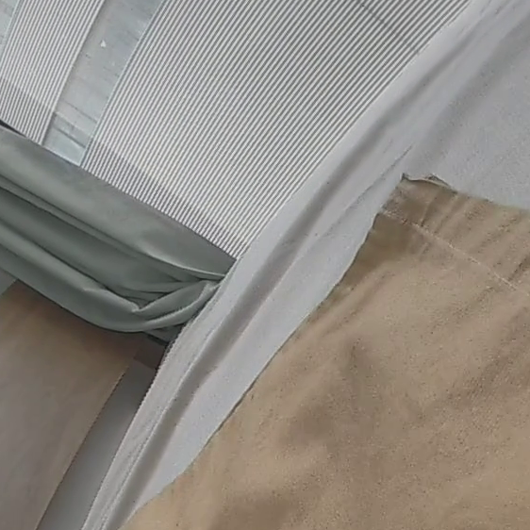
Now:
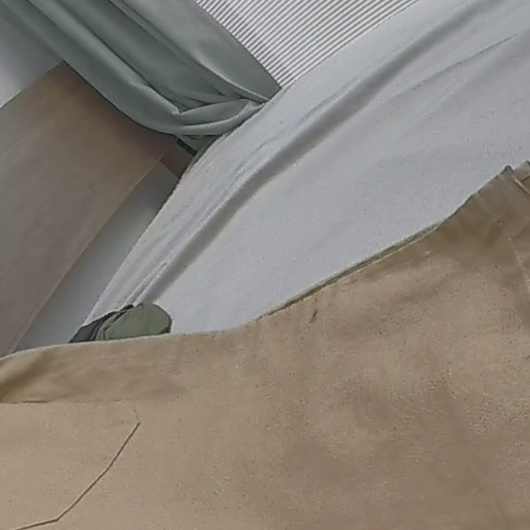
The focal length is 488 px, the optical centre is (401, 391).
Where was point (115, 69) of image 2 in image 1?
[67, 278]
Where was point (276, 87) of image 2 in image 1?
[231, 260]
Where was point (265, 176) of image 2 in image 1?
[200, 377]
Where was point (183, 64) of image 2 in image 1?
[133, 259]
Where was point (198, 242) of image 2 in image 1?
[145, 467]
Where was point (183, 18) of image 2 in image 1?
[122, 213]
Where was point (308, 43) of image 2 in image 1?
[252, 210]
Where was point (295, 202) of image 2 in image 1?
[216, 415]
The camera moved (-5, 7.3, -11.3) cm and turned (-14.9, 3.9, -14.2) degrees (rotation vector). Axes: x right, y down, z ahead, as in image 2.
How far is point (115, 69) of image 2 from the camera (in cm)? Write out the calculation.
Match in image 1: (67, 278)
Lens distortion: too large to triangulate
Depth by eye ≈ 96.7 cm
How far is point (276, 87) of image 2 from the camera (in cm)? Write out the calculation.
Match in image 1: (231, 260)
Lens distortion: too large to triangulate
Depth by eye ≈ 116.1 cm
